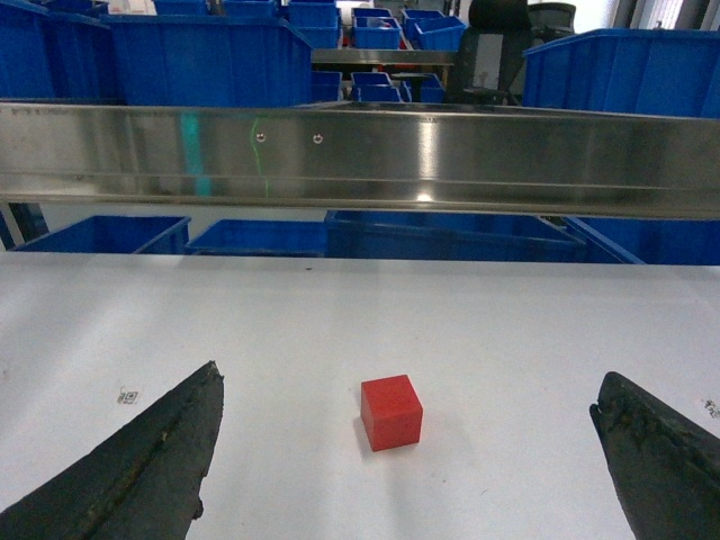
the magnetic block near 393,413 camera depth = 30.1 centimeters
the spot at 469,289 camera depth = 50.0 centimeters
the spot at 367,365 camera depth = 39.0 centimeters
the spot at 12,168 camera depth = 46.3 centimeters
